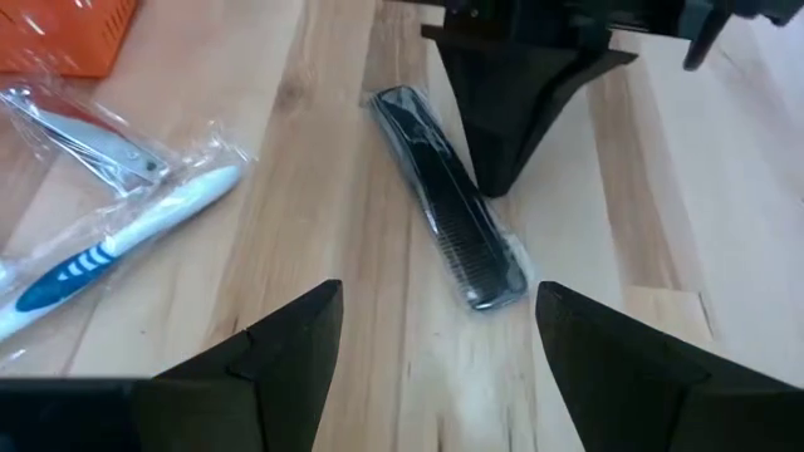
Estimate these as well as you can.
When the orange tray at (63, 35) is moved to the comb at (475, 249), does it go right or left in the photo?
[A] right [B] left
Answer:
A
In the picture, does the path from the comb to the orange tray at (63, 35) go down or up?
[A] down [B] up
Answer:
B
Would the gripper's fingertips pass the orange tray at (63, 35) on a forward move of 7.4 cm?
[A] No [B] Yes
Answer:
A
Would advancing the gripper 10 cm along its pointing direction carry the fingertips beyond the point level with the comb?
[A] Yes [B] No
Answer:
A
